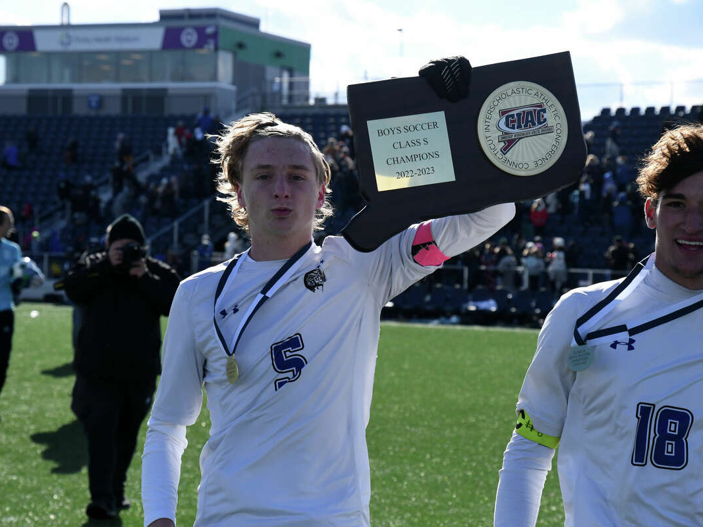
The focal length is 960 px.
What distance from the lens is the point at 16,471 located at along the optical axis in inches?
281

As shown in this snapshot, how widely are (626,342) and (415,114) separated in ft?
2.64

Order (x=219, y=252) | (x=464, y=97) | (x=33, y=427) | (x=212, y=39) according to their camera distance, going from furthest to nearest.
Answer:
(x=212, y=39) → (x=219, y=252) → (x=33, y=427) → (x=464, y=97)

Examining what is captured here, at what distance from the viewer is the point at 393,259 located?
107 inches

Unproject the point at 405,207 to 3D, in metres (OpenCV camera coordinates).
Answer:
(0.14, -0.14, 2.44)

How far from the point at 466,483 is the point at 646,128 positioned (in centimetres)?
2001

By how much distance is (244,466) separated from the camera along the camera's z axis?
2.57 meters

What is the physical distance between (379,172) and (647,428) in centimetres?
93

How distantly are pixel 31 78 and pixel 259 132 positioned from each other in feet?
138

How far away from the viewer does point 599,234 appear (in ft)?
68.5

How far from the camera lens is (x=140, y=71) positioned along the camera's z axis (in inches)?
1593

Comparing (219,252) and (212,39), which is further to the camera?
(212,39)

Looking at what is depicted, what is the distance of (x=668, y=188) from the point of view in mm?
2507

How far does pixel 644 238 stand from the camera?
792 inches

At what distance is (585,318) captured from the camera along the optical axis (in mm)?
2524

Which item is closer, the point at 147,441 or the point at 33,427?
the point at 147,441

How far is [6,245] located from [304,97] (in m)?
25.3

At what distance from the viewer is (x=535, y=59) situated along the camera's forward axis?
2.43 meters

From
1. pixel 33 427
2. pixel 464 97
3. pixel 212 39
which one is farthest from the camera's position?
pixel 212 39

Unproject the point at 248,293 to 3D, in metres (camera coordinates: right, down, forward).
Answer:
(-0.30, 0.09, 2.76)

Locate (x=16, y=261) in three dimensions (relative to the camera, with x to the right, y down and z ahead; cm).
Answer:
(-295, -2, 846)

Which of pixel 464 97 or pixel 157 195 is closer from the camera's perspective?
pixel 464 97

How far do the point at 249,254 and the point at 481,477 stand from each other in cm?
469
